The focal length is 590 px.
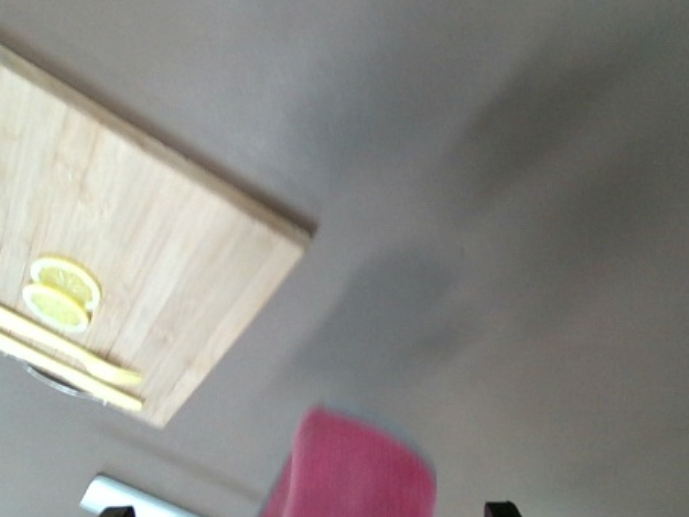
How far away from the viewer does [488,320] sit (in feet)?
1.428

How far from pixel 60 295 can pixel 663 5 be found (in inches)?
18.44

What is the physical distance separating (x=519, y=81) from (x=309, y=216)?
0.163 m

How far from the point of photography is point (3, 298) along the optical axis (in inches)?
20.42

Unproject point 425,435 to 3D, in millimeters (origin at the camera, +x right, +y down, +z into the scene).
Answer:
(77, 169, 550)

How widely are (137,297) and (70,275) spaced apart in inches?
2.22

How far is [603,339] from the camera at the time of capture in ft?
1.390

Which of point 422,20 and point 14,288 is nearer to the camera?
point 422,20

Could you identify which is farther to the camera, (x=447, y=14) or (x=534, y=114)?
(x=534, y=114)

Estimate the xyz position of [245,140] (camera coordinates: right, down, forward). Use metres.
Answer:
(-0.063, -0.075, 0.381)

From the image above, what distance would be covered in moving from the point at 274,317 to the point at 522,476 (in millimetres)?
293

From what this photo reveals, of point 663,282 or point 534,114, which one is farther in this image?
point 663,282

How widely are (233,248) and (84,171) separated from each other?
111 mm

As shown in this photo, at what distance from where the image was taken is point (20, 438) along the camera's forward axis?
29.69 inches

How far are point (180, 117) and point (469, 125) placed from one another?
7.09 inches

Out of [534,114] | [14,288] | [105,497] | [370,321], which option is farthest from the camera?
[105,497]

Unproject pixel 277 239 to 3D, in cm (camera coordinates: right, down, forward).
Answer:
(-4.6, -1.3, 41.2)

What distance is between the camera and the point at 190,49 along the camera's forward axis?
348mm

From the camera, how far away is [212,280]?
44.6 cm

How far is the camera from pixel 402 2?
30.6 centimetres

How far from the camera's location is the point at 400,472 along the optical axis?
25.1cm

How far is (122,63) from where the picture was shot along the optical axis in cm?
36.3

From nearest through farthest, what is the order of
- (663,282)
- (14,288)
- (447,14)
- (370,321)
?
(447,14) → (663,282) → (370,321) → (14,288)
